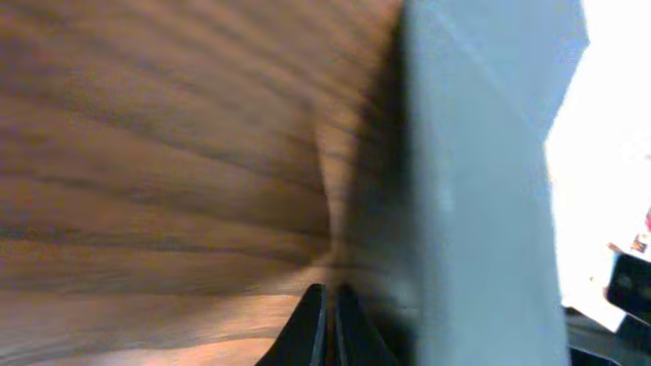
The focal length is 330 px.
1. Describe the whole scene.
A brown surface with dark wood-grain streaks fills the left side, and a large, blurry blue-grey object stands on the right. Dark pointed gripper tips show at the bottom edge. A bright white area and part of a black object are visible at the far right.
2. So how far away from us is the wooden table @ <152, 151> in this picture?
~6.6 cm
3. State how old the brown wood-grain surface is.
I can't tell the age of the wood-grain surface from this photo.
4. How far are the spot at <324, 129> and the wooden table @ <152, 151> from each other?
~4.7 cm
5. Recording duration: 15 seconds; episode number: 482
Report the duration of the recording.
The recording lasts 15 seconds.
6. the depth at the spot at <297, 99>?
~8.6 cm
7. Distance between the spot at <297, 99> and the spot at <75, 37> please
~4.7 cm
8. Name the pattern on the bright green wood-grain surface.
It's brown, not green, with dark streaks.
